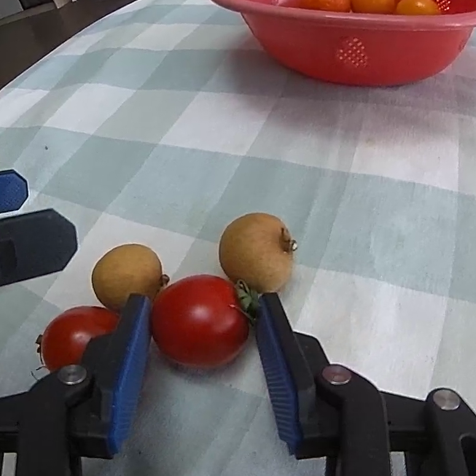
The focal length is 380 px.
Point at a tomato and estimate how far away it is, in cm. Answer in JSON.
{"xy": [198, 321], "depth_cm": 11.0}
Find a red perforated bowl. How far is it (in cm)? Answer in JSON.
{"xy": [335, 47], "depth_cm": 16.9}
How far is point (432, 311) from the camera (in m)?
0.113
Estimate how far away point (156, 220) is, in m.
0.177
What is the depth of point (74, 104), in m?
0.273
